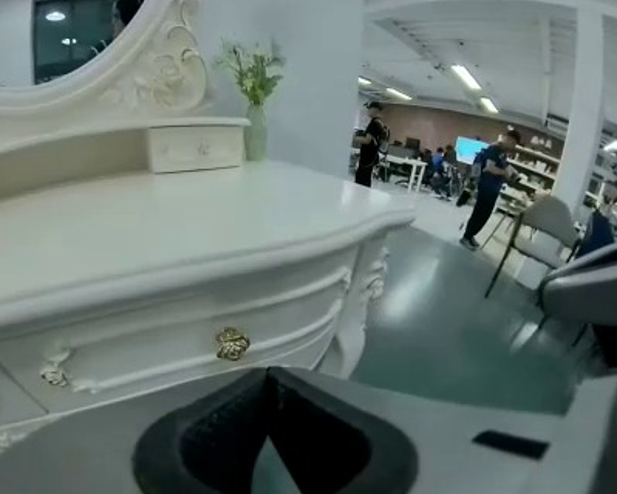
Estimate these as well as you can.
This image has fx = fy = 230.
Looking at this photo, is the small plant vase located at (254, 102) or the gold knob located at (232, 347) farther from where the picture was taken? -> I think the small plant vase.
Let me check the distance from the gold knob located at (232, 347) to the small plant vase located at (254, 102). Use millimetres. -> They're about 484 millimetres apart.
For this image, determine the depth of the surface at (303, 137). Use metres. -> That's 0.671 metres.
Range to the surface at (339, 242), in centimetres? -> The surface at (339, 242) sits about 20.9 centimetres away.
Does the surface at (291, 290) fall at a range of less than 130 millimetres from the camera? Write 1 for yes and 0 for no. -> 0
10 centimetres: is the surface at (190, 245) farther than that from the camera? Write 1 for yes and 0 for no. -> 1
